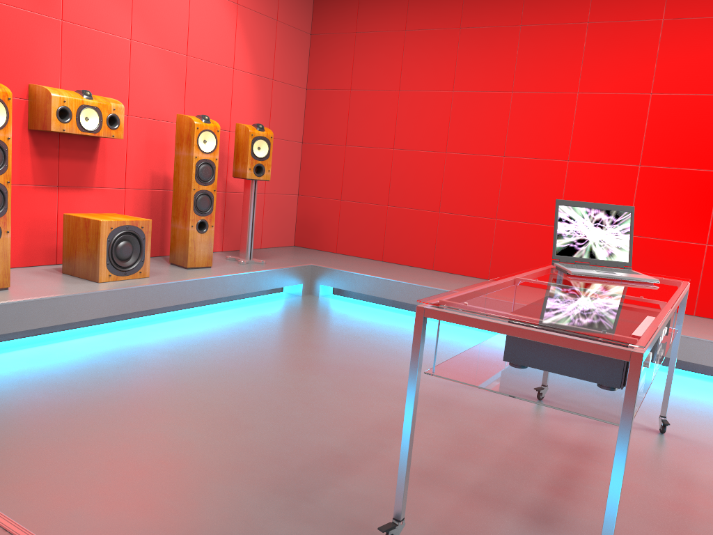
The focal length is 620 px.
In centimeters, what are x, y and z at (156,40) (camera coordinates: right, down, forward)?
(-140, -159, 433)

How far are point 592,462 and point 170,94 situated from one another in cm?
371

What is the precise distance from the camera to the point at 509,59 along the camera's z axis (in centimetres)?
483

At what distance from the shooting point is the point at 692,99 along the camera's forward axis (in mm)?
4199

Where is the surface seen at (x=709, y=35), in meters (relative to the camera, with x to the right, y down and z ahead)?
(2.35, -1.55, 4.12)

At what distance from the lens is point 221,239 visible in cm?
520

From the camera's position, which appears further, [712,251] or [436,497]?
[712,251]

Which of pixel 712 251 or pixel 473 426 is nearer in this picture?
pixel 473 426

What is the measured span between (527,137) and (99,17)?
3143 mm

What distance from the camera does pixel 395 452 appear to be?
2.28 metres

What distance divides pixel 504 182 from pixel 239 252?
7.48 feet

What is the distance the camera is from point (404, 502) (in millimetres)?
1692

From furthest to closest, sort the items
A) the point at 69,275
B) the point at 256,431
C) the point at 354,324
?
the point at 354,324
the point at 69,275
the point at 256,431

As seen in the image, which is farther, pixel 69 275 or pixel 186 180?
pixel 186 180

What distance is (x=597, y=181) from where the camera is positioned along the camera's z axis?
15.0 ft

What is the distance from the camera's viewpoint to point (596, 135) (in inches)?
179

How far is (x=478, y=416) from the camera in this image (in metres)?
2.72

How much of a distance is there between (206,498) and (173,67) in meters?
3.51

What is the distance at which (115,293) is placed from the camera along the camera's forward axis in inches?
135

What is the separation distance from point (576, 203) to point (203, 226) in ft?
8.53

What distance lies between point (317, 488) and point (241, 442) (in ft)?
1.34

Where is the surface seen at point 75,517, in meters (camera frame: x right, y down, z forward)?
(-0.77, 0.69, 1.69)

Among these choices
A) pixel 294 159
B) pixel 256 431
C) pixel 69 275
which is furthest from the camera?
pixel 294 159
